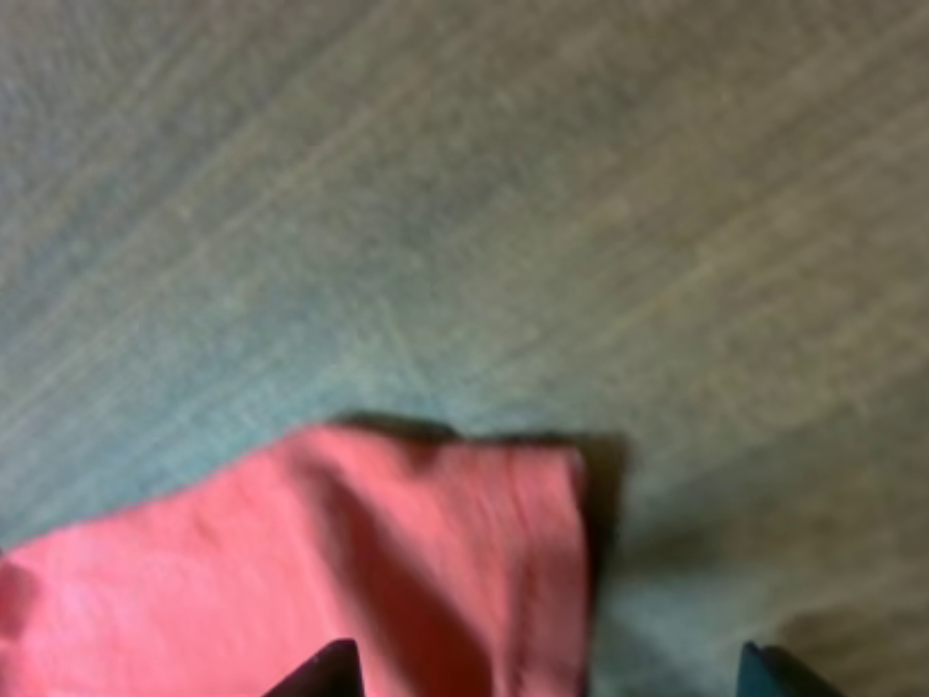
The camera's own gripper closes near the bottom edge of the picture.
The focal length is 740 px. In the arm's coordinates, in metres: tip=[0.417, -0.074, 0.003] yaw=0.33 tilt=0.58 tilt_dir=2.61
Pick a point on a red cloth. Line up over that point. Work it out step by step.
Red cloth: pixel (42, 686)
Spot straight below the gripper: (608, 645)
Error right in the picture ≈ -0.132 m
Error up in the picture ≈ -0.027 m
Picture right, in the arm's axes = (cos(yaw), sin(yaw)) = (cos(0.33), sin(0.33)) = (0.946, 0.324)
Picture up, in the arm's axes = (-sin(yaw), cos(yaw)) = (-0.324, 0.946)
Move = error right × picture right + error up × picture up = -0.132 × (0.946, 0.324) + (-0.027) × (-0.324, 0.946) = (-0.116, -0.068) m
Goal = tip + move = (0.417, -0.074) + (-0.116, -0.068) = (0.301, -0.142) m
Distance to move = √((-0.116)² + (-0.068)²) = 0.134 m
Lined up before moving (within 0.02 m)? 0.134 ≥ 0.02, so no
